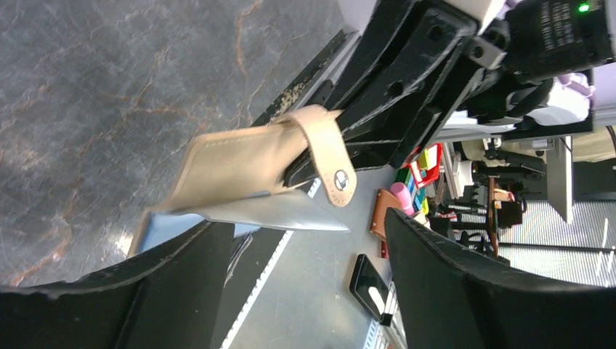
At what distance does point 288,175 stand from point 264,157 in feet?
0.101

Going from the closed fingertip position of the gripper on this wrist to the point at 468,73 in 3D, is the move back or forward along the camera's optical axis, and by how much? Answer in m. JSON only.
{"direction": "forward", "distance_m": 0.028}

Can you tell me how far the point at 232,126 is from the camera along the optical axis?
0.384 metres

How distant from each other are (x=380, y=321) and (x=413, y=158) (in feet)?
1.893

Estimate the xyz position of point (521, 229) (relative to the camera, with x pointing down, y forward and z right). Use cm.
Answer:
(65.2, 381.7, 255.2)

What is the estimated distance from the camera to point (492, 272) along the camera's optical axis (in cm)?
7.4

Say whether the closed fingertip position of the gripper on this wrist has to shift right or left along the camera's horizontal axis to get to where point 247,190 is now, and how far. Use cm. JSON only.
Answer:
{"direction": "left", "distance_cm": 3.2}

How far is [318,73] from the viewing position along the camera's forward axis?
554 mm

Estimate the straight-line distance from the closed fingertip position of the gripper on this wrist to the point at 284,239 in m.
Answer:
0.310

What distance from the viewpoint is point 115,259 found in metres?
0.268

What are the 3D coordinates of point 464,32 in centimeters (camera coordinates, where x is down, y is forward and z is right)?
(-7.2, 15.5, 7.5)

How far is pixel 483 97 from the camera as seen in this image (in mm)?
276

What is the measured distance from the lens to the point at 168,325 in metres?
0.081

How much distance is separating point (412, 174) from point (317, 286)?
0.460 meters

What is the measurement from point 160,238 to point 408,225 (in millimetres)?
117

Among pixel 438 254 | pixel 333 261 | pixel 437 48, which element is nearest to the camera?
pixel 438 254

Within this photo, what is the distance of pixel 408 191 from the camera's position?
78.0cm

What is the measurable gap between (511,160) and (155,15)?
4.424 ft

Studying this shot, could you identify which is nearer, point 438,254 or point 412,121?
point 438,254

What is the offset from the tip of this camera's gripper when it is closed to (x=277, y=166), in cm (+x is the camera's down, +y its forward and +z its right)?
(-2.3, 1.9, -1.7)

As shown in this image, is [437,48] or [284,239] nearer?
[437,48]

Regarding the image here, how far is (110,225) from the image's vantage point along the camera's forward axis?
265 mm

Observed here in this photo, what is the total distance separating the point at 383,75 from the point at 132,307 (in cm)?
15.7

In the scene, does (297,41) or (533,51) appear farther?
(297,41)

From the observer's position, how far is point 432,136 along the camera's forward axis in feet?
0.689

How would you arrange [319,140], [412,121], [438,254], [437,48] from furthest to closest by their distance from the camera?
[412,121] > [437,48] > [319,140] > [438,254]

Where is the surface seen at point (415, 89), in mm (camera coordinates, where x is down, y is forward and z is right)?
(-49, 176, 57)
